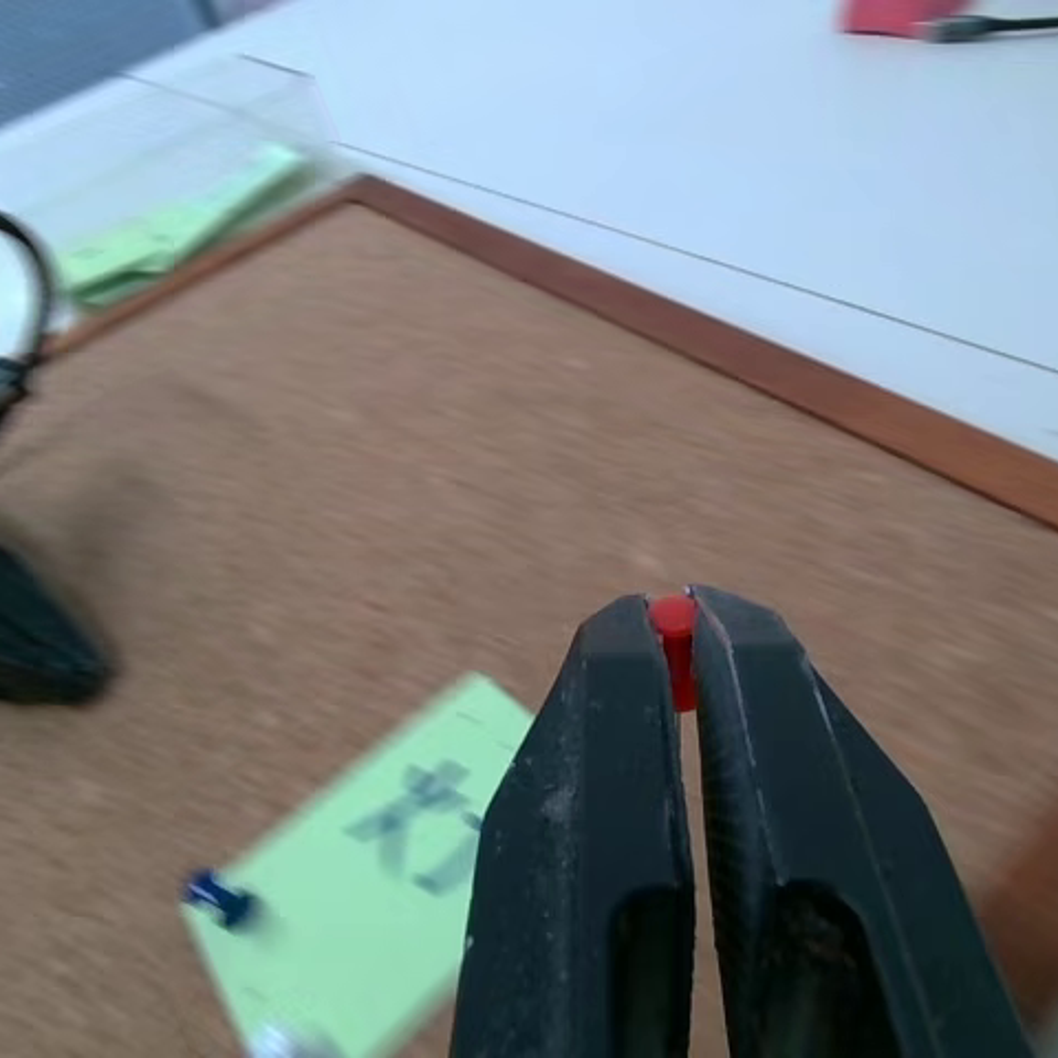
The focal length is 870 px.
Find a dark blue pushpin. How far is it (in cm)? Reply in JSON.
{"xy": [232, 904], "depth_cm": 16.0}
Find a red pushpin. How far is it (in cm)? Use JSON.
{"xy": [673, 616], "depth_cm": 9.4}
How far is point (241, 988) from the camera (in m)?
0.15
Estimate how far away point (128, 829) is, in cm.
18.1
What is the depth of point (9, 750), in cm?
20.3
